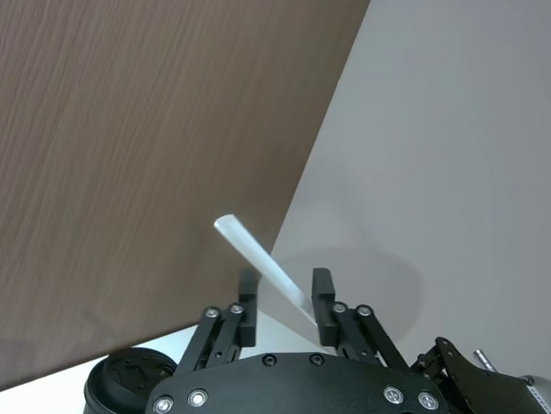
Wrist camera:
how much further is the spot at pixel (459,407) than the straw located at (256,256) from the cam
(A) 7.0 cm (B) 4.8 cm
A
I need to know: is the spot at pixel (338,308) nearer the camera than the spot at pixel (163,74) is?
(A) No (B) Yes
B
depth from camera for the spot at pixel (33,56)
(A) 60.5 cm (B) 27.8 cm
B
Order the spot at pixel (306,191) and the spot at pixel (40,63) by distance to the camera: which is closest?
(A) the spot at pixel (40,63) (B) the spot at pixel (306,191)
A
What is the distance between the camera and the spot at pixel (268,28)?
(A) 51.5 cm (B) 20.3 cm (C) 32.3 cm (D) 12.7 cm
A
